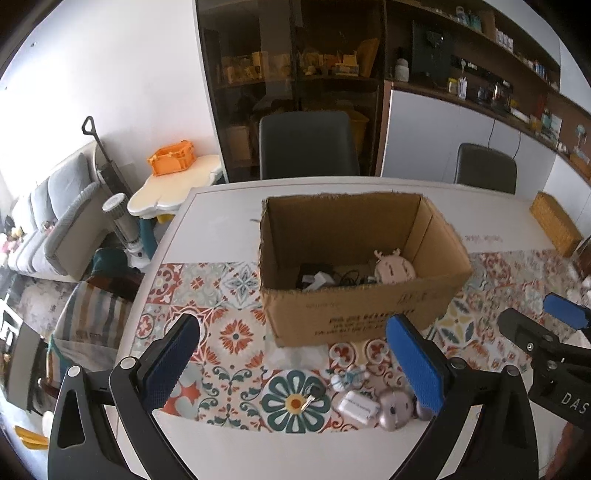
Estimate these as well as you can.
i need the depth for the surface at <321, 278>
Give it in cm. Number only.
27.5

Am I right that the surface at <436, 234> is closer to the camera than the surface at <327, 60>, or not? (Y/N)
Y

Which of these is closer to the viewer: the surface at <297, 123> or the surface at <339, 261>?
surface at <339, 261>

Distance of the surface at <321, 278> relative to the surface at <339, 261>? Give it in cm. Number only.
11.2

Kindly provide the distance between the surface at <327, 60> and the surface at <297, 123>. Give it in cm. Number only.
55.4

